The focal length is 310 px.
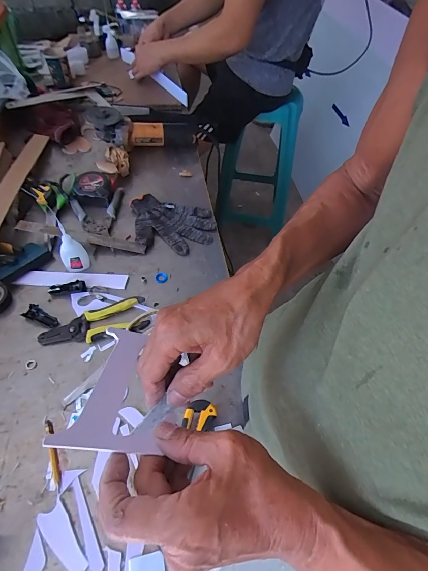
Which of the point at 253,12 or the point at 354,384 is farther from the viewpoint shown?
the point at 253,12

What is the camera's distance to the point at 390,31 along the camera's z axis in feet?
4.635

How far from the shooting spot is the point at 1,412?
456 millimetres

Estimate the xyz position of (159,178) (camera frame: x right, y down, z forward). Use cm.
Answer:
(-13.5, -26.4, 77.1)

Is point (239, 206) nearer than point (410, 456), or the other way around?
point (410, 456)

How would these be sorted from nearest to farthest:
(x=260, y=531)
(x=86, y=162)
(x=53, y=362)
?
(x=260, y=531) < (x=53, y=362) < (x=86, y=162)

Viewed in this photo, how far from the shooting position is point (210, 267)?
0.626 meters

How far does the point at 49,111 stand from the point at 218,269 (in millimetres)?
696

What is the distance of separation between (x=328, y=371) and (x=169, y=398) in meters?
0.130

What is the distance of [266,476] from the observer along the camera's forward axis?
206 mm

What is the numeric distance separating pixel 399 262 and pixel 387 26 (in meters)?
1.816

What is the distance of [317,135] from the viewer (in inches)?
66.22

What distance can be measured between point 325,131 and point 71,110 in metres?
1.328

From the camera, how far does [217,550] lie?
0.613 feet

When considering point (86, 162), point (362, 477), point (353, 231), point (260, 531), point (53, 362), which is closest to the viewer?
point (260, 531)

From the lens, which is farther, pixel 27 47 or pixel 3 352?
pixel 27 47

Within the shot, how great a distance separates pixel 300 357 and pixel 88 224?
21.53 inches

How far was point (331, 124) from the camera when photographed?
1.661m

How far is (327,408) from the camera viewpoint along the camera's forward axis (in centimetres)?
24.6

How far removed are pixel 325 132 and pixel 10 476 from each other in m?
1.873

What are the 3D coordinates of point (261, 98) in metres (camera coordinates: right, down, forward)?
(0.177, -0.694, 1.146)

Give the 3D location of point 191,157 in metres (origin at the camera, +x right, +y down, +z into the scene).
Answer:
(-0.063, -0.365, 0.883)

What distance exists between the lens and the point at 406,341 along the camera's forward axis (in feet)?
0.689
